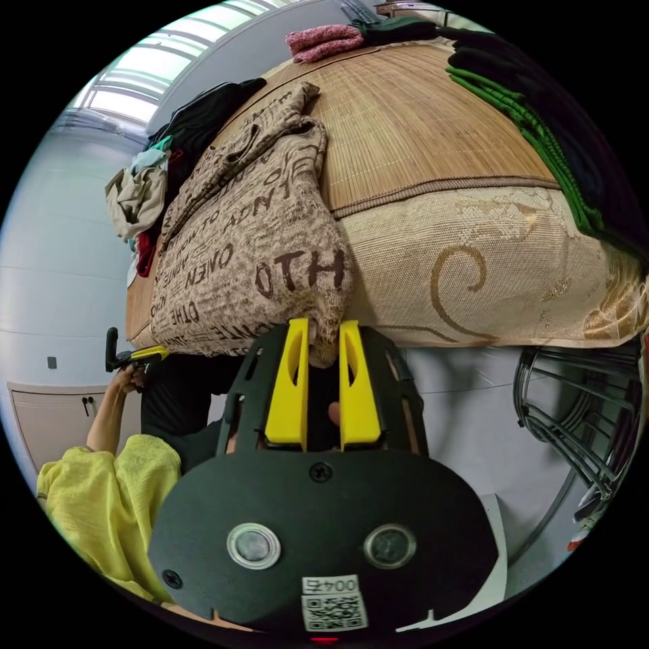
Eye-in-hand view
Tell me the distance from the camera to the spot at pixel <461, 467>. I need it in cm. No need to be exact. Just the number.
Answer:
49
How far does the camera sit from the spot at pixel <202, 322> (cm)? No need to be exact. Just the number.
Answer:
28
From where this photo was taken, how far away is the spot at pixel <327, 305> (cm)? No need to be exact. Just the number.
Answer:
16
